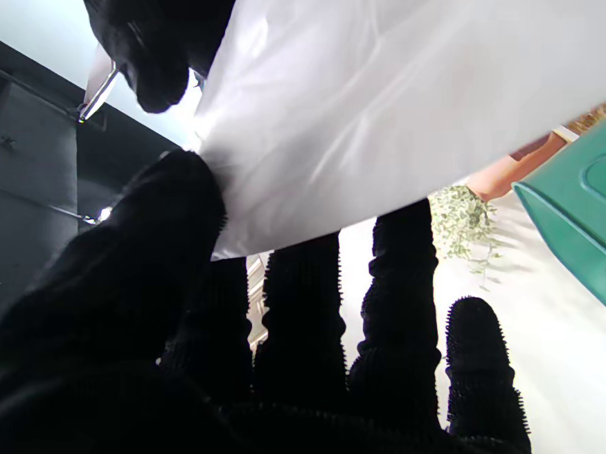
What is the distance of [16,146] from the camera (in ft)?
11.22

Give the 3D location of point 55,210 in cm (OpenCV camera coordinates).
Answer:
(-225.6, -15.5, 329.2)

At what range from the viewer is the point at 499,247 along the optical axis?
654 millimetres

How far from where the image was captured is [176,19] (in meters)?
0.17

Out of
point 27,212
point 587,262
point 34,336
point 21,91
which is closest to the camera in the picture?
point 34,336

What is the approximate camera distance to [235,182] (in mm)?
93

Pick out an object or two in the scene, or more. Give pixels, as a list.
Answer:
- cuff (386, 93)

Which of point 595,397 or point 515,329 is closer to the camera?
point 595,397

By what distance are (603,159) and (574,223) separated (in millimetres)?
48

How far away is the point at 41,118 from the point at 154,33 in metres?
4.60

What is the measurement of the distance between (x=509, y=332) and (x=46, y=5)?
4355 millimetres

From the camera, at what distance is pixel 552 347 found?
56.0cm

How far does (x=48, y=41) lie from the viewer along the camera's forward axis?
356.1cm

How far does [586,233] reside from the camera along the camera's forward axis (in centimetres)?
24.4

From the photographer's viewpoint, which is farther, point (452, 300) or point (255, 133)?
point (452, 300)

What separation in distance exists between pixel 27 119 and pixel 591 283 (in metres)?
4.62

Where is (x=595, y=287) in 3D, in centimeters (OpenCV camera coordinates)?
(32.7, 6.8, 44.1)

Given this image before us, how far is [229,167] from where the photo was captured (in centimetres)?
9.3
